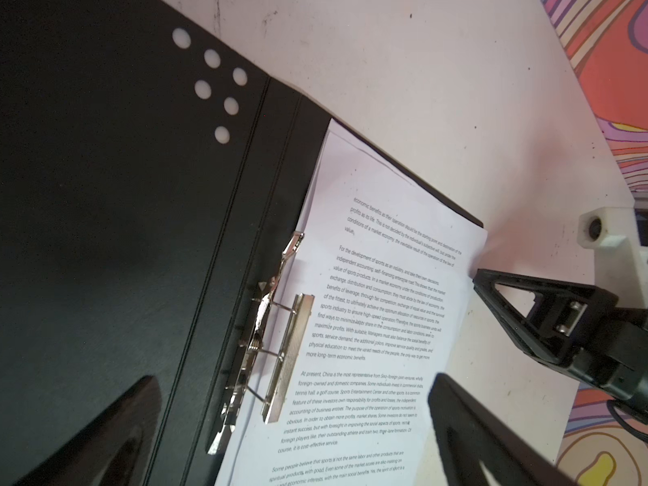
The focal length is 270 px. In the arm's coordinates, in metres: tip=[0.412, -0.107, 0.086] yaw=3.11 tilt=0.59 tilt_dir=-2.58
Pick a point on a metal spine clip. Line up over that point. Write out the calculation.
Metal spine clip: pixel (251, 346)
Where the gripper would land: (225, 318)
Gap right in the image ~ 0.011 m
Gap up in the image ~ -0.016 m
Image right, in the arm's axes = (cos(yaw), sin(yaw)) = (cos(3.11), sin(3.11)) = (-1.000, 0.032)
Image up, in the arm's axes = (-sin(yaw), cos(yaw)) = (-0.032, -1.000)
Move = gap right * image right + gap up * image up = 0.011 * (-1.000, 0.032) + (-0.016) * (-0.032, -1.000) = (-0.010, 0.016) m
Target = tip + move = (0.412, -0.107) + (-0.010, 0.016) = (0.402, -0.091) m
Distance to move = sqrt((-0.010)**2 + 0.016**2) = 0.019 m
Lined up already (within 0.02 m)? 0.019 < 0.02, so yes
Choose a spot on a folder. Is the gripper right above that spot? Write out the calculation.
Folder: pixel (105, 193)
Where the gripper would land: (225, 318)
Gap right in the image ~ -0.051 m
Gap up in the image ~ 0.065 m
Image right, in the arm's axes = (cos(yaw), sin(yaw)) = (cos(3.11), sin(3.11)) = (-1.000, 0.032)
Image up, in the arm's axes = (-sin(yaw), cos(yaw)) = (-0.032, -1.000)
Move = gap right * image right + gap up * image up = -0.051 * (-1.000, 0.032) + 0.065 * (-0.032, -1.000) = (0.049, -0.067) m
Target = tip + move = (0.412, -0.107) + (0.049, -0.067) = (0.461, -0.174) m
Distance to move = sqrt(0.049**2 + (-0.067)**2) = 0.083 m
Lined up (within 0.02 m)? 0.083 >= 0.02, so no
